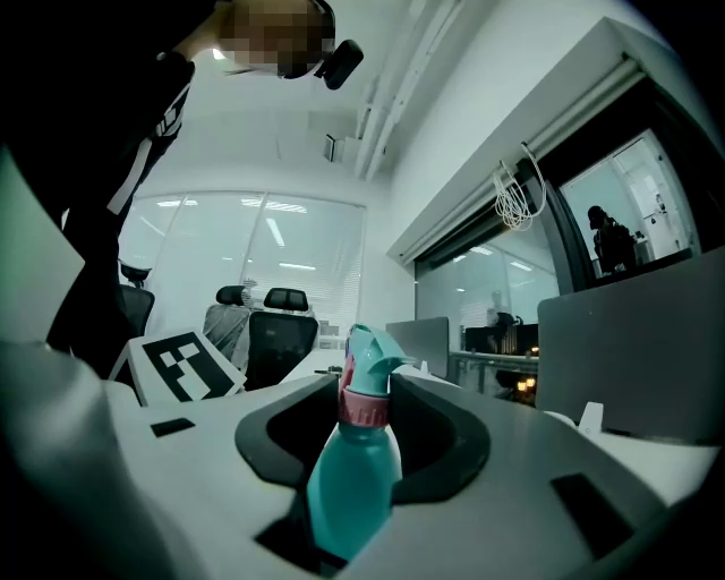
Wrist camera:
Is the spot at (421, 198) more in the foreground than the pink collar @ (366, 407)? Nope.
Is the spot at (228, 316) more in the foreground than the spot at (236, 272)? Yep.
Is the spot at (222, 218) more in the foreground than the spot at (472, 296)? Nope.
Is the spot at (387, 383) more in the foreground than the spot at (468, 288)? Yep.
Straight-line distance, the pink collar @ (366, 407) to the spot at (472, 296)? 1.457 m.
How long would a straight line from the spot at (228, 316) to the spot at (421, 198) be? 1.685 m.
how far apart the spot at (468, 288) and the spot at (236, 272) 2.085 m.
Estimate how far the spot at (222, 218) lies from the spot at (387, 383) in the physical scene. 2.221 m.
